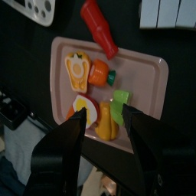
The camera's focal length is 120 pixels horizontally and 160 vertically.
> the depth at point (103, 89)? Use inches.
Point (103, 89) sits about 10.5 inches away.
